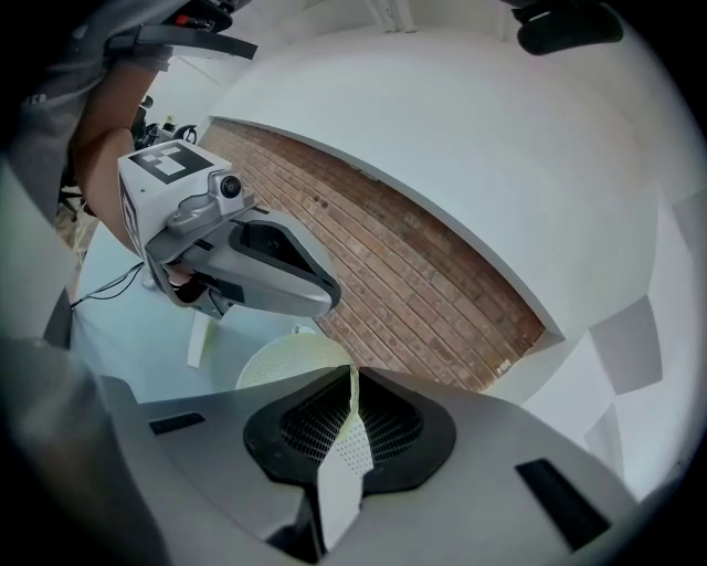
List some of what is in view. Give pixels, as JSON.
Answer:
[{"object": "cup", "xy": [288, 363]}]

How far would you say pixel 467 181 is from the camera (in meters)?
0.416

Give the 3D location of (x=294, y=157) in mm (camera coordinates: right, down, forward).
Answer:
(-371, -816, 871)

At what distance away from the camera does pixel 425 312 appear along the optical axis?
59.6cm

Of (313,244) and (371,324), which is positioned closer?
(313,244)

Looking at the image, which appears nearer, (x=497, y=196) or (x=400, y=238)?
(x=497, y=196)

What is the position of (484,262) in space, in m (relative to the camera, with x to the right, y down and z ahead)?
(0.474, -0.087, 0.512)

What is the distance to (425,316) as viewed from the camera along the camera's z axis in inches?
23.47

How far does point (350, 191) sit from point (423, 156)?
35.8cm

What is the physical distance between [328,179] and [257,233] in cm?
81.4

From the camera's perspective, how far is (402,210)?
2.066ft

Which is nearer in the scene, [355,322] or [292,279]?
[292,279]

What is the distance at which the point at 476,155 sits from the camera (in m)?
0.396

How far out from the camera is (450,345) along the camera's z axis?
0.558 m

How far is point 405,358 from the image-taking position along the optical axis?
0.620 metres

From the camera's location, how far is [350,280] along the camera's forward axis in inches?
28.13

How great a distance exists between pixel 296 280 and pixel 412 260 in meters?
0.585

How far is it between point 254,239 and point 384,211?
63.3 cm
